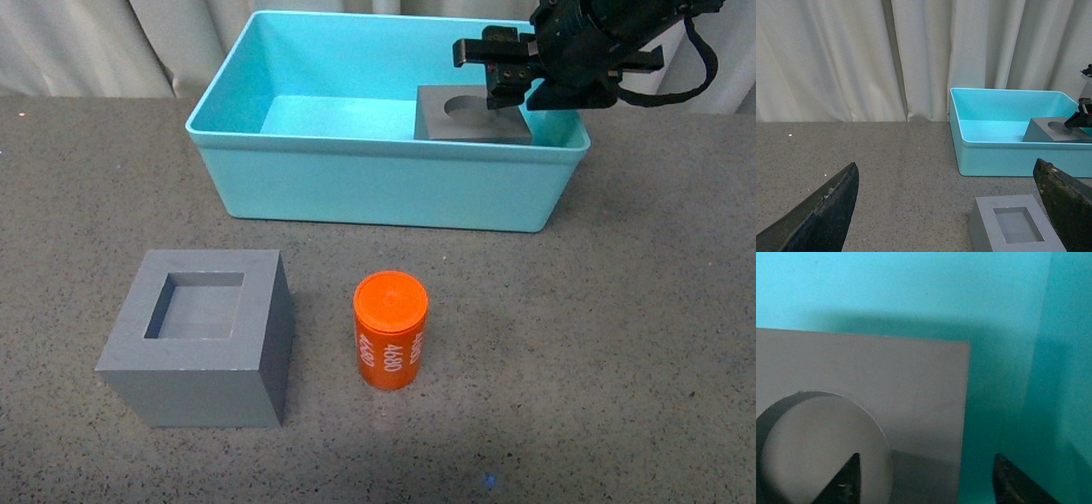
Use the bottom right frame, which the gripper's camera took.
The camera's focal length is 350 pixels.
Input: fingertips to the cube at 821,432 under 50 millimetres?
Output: Yes.
